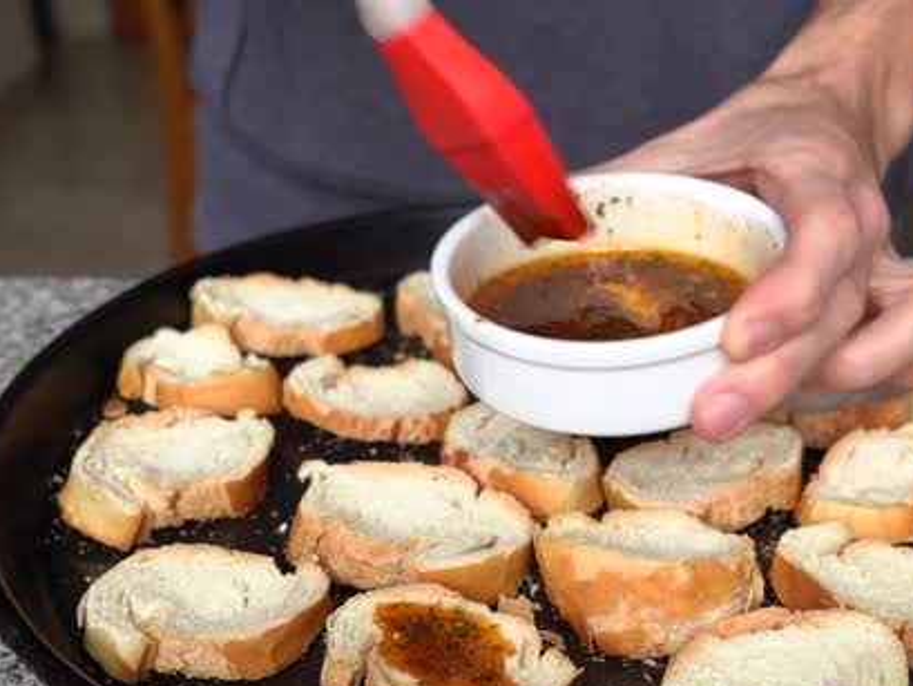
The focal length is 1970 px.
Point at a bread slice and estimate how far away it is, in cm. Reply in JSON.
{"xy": [202, 613], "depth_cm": 54.0}
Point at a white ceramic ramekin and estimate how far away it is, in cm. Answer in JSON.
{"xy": [601, 365], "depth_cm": 52.6}
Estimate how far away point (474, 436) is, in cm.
61.5
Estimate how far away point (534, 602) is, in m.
0.558
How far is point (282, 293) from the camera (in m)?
0.690
